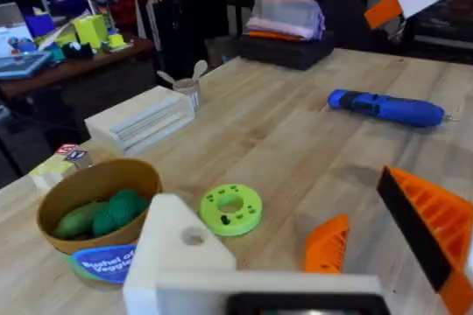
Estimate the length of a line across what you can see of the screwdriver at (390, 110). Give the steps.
Real size: about 4.4 cm
Opposite edges: (389, 120), (392, 96)
Size in pixels = sqrt((392 - 389)^2 + (120 - 96)^2) = 24 px
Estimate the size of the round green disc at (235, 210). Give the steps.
Real size: about 8.5 cm
Opposite edges: (200, 210), (261, 210)
Size in pixels = 261 - 200 = 61 px
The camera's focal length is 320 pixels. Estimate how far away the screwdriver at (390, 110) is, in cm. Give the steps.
Depth = focal length * real size / size in pixels = 320 * 4.4 / 24 = 58.7 cm
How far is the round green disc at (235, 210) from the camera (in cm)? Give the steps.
Depth = focal length * real size / size in pixels = 320 * 8.5 / 61 = 44.6 cm
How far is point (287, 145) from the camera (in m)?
0.58
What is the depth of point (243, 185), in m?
0.48
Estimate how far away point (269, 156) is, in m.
0.56
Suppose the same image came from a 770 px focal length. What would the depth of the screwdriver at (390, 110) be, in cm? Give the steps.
Depth = focal length * real size / size in pixels = 770 * 4.4 / 24 = 141.2 cm
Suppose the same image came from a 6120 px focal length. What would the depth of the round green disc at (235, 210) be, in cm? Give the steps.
Depth = focal length * real size / size in pixels = 6120 * 8.5 / 61 = 852.8 cm
